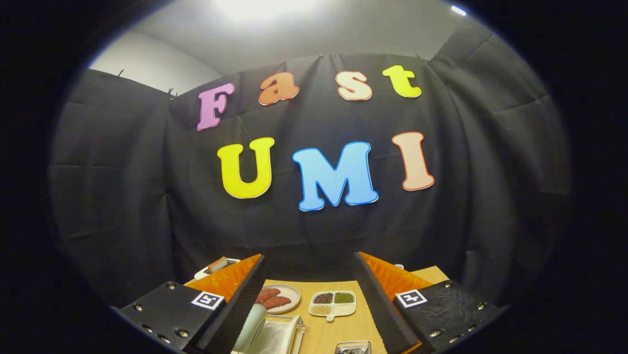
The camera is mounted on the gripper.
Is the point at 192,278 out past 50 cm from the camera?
yes
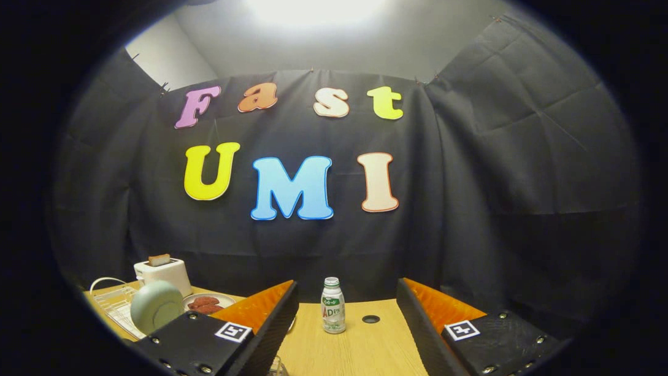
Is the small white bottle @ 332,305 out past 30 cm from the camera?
yes
